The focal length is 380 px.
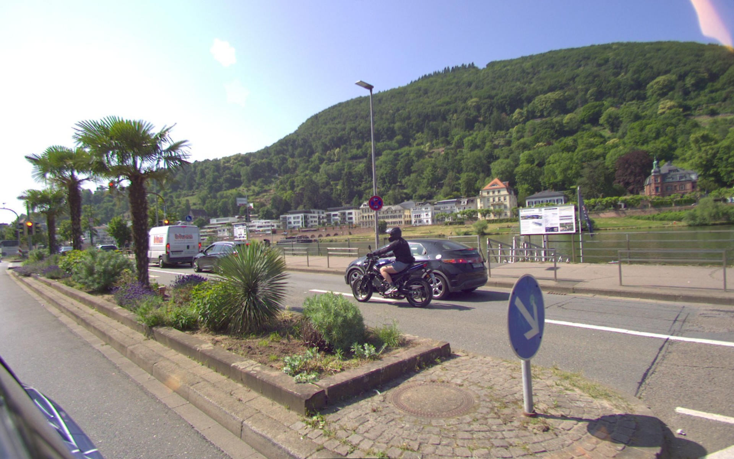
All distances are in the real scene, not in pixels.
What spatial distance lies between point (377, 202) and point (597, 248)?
26.5ft

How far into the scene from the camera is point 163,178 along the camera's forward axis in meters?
8.23

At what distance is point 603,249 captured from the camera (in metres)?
13.3

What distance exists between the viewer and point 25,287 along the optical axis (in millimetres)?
13973

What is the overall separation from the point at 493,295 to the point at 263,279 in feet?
31.0

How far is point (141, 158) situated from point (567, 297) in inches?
400

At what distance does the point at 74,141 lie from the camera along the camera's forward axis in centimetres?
813

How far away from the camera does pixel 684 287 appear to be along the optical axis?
8.83 meters

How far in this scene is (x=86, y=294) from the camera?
32.7 ft

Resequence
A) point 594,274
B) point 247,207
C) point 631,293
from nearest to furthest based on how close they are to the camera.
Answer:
point 631,293, point 594,274, point 247,207

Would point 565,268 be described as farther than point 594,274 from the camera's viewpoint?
Yes

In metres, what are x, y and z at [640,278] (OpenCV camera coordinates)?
(7.49, 1.32, 10.25)

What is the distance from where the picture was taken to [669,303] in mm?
7914

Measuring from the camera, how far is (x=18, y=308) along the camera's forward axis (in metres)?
9.22

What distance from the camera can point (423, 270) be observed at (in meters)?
7.93

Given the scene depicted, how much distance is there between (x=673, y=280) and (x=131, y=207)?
42.8ft

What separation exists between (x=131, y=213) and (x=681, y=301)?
39.1 ft

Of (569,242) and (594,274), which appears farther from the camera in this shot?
(569,242)

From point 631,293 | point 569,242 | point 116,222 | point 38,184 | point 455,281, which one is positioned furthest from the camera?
point 116,222

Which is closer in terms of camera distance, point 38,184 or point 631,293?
point 631,293

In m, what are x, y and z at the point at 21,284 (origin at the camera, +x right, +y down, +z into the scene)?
(-13.35, 2.15, 14.97)

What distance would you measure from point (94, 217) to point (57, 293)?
54.8 m

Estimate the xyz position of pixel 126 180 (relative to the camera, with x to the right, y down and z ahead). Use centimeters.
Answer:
(-513, -101, 833)
